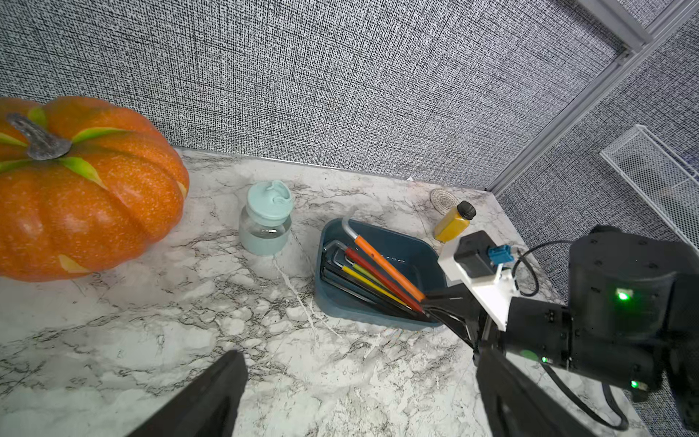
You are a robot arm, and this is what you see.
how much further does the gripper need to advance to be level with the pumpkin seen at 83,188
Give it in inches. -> About 6.8 inches
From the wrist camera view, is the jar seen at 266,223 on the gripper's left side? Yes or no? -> Yes
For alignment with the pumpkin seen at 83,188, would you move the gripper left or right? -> Left
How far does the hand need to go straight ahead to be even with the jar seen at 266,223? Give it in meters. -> About 0.252 meters
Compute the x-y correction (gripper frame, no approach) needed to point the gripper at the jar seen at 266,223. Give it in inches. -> Left 5.1 inches, down 2.9 inches
